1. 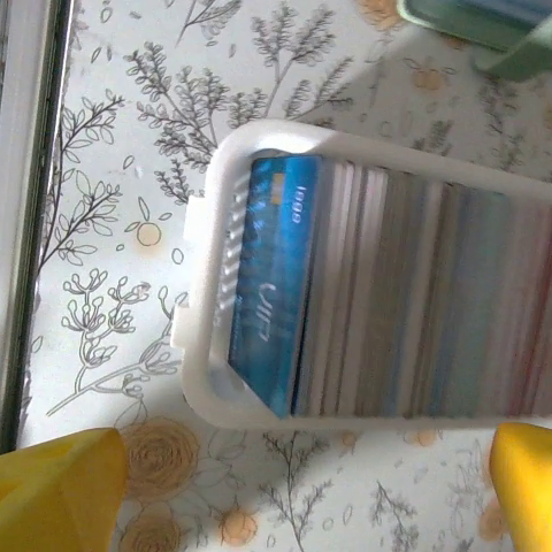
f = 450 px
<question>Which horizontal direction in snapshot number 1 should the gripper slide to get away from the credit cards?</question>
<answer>Left</answer>
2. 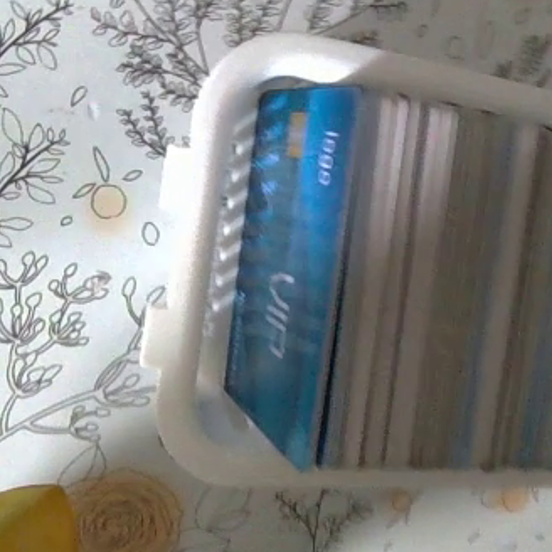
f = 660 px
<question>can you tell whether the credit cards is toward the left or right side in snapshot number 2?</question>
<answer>Right</answer>
